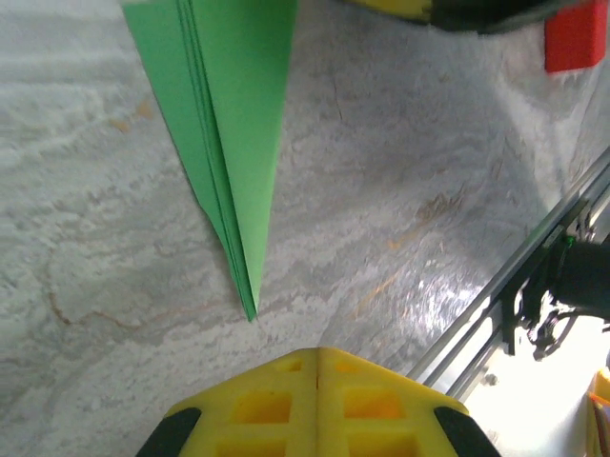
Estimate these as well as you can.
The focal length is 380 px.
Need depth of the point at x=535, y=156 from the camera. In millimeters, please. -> ~292 mm
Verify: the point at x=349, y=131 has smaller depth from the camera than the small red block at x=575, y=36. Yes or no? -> Yes
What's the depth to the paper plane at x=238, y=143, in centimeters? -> ~11.9 cm
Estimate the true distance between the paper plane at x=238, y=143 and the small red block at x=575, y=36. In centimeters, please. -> ~26.9 cm
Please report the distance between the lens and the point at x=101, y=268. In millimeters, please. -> ~99 mm
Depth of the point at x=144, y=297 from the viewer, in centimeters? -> ~10.7 cm
